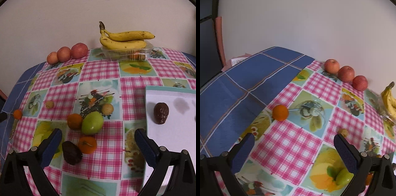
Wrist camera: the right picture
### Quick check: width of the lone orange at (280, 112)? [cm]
Probably around 3.9cm.

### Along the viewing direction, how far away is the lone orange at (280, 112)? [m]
Maybe 0.212m.

